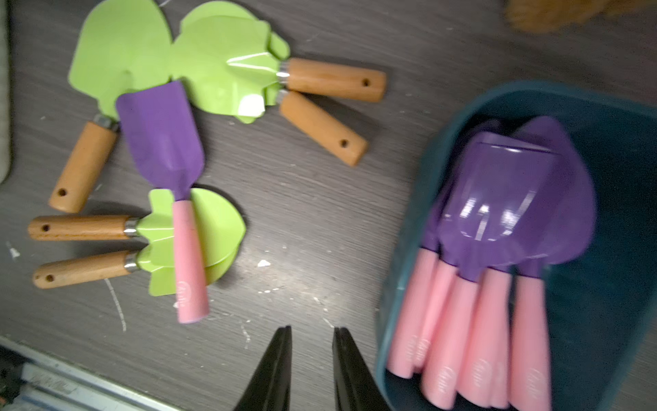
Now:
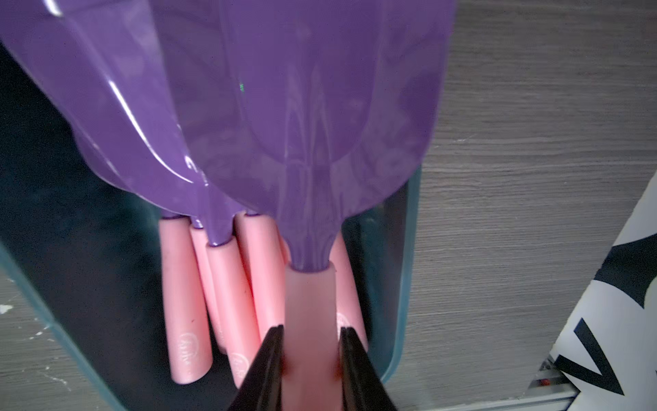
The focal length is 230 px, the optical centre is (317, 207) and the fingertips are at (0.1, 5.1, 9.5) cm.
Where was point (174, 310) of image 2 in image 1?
[410, 315]
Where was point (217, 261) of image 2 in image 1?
[462, 291]
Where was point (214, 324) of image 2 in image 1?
[418, 339]
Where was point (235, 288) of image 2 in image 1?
[465, 317]
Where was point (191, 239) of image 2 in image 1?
[434, 269]
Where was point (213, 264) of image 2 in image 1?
[456, 292]
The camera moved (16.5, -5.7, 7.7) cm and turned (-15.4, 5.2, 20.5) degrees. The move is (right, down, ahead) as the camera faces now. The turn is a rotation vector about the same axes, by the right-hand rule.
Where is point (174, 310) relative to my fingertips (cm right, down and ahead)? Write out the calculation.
Same point in image 1: (410, 315)
Lens distortion: small
With the camera's turn undone = (410, 315) rotated by (15.4, -5.2, -20.5) degrees = (400, 214)
Parallax in x = 400 - 174 = 226 px
Pixels from centre = 400 - 317 = 83 px
Depth = (focal length * move right - pixels from centre * move ahead) / parallax = (230 * 16.5 - 83 * 7.7) / 226 = (3795 - 639.1) / 226 = 3155.9 / 226 = 14.0 cm
Right of the camera: about -8.7 cm
Down from the camera: about 5.9 cm
Offset = (right, down, depth) - fingertips = (-8.7, 5.9, 14.0) - (0.1, 5.1, 9.5) = (-8.8, 0.8, 4.5) cm
Between the fingers? no
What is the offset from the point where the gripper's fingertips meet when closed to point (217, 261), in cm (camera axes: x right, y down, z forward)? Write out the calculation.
Same point in image 1: (462, 291)
Lens distortion: small
With the camera's turn undone = (462, 291) rotated by (15.4, -5.2, -20.5) degrees = (439, 177)
Parallax in x = 439 - 217 = 222 px
Pixels from centre = 439 - 317 = 122 px
Depth = (focal length * move right - pixels from centre * move ahead) / parallax = (230 * 16.5 - 122 * 7.7) / 222 = (3795 - 939.4) / 222 = 2855.6 / 222 = 12.9 cm
Right of the camera: about -5.6 cm
Down from the camera: about 2.8 cm
Offset = (right, down, depth) - fingertips = (-5.6, 2.8, 12.9) - (0.1, 5.1, 9.5) = (-5.7, -2.3, 3.4) cm
Between the fingers? no
